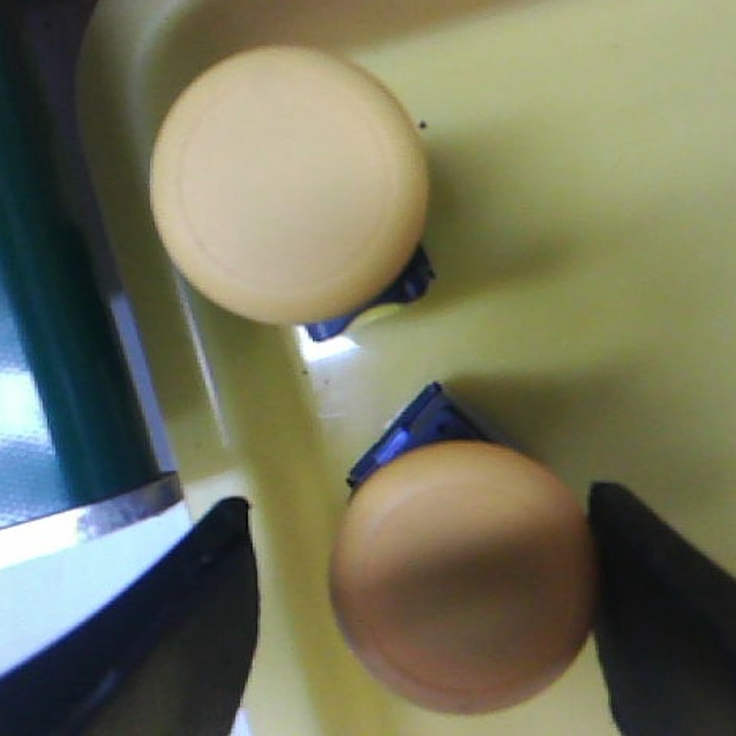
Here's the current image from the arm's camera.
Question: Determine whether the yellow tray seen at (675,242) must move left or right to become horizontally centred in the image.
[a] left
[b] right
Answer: a

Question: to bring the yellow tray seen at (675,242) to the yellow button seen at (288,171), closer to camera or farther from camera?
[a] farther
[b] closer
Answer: b

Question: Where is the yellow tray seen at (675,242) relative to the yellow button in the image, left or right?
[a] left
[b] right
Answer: b

